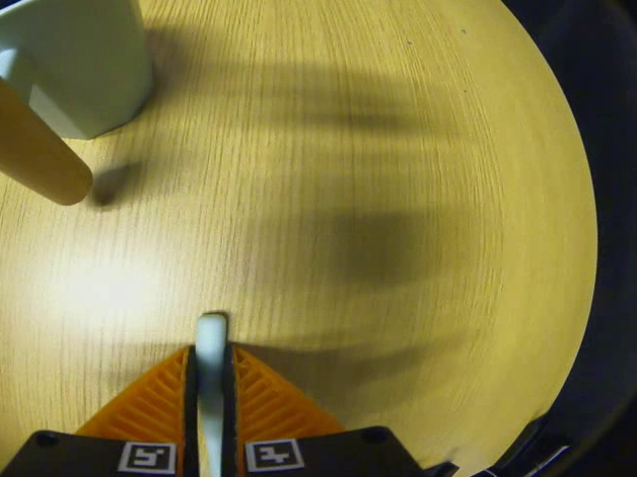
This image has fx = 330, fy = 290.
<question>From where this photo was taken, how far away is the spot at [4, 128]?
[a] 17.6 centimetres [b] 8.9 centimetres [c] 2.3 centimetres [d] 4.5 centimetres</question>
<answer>[d]</answer>
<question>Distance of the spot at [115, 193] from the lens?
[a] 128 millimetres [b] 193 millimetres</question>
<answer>[a]</answer>
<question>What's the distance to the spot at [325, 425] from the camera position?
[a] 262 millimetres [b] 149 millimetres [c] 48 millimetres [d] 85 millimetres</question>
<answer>[d]</answer>
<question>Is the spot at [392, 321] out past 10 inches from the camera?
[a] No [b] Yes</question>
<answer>[a]</answer>
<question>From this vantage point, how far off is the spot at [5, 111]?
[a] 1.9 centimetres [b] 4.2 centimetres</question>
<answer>[b]</answer>
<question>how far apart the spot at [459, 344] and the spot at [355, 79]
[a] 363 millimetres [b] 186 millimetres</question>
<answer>[b]</answer>
